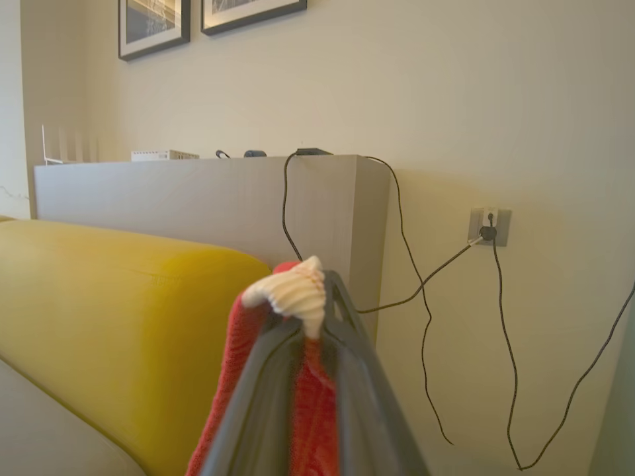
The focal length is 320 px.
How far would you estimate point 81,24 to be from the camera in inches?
60.29

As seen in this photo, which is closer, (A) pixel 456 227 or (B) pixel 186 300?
(B) pixel 186 300

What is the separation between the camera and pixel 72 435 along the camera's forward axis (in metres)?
0.55

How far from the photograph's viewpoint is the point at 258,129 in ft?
3.68

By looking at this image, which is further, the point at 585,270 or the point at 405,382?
the point at 405,382

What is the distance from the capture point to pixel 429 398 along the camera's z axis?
0.87m

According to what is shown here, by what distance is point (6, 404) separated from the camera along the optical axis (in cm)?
60.5

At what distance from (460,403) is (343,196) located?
629 millimetres

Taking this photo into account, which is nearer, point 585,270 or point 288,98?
point 585,270

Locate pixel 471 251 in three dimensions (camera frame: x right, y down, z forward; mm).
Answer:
(380, 34, 800)

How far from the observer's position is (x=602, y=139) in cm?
69.4

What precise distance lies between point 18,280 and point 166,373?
0.59 metres

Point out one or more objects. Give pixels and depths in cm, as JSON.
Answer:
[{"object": "black plug", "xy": [487, 233], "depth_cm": 78.7}]

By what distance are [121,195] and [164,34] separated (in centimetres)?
69.5

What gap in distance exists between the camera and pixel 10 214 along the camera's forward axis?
1.52 meters

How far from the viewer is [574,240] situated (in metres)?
0.72

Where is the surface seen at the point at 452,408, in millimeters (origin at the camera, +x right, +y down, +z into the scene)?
(362, 456, 842)

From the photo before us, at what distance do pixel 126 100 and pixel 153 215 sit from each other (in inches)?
30.72
